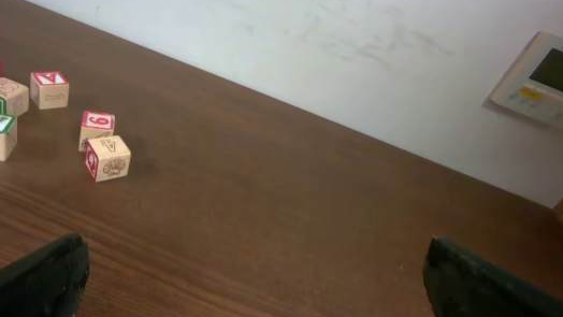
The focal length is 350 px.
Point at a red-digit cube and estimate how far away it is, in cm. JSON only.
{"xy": [99, 127], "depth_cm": 34.8}
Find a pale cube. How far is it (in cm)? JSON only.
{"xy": [109, 158], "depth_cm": 31.9}
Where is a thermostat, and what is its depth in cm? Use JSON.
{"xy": [548, 77], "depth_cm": 54.8}
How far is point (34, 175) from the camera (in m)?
0.306
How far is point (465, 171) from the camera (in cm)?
65.9
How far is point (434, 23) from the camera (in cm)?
54.8
